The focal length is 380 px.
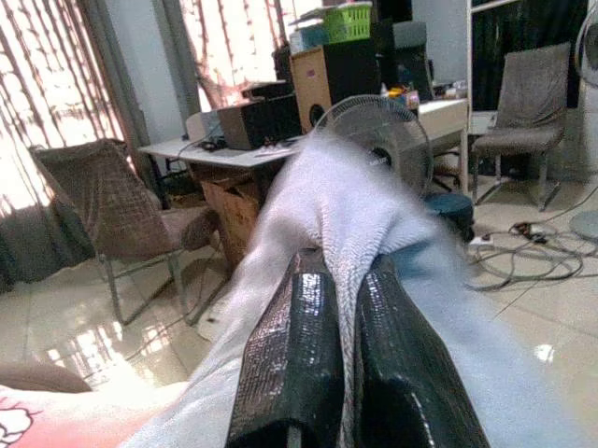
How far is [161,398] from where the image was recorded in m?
0.561

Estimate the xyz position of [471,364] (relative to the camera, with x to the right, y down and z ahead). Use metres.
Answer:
(0.045, 0.037, 0.100)

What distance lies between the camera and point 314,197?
0.357 feet

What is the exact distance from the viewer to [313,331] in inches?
2.46

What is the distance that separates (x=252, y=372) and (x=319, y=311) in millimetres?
15

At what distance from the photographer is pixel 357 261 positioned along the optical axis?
0.079 meters

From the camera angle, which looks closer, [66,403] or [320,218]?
[320,218]

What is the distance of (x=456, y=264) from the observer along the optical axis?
4.57 inches

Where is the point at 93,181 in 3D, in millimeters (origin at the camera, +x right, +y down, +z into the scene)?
(-726, -144, 1333)

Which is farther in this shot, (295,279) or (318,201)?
(318,201)

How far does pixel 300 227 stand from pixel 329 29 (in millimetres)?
1426

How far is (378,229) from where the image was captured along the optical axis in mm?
90

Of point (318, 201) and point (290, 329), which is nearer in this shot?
point (290, 329)

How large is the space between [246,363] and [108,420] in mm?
577

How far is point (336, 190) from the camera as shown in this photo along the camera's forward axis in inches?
4.28

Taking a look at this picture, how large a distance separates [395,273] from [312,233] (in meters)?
0.025

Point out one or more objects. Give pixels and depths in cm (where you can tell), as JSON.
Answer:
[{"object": "chair", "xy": [104, 215]}, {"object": "grey fabric", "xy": [341, 210], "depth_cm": 9.8}]

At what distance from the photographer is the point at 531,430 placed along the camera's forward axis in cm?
9.0
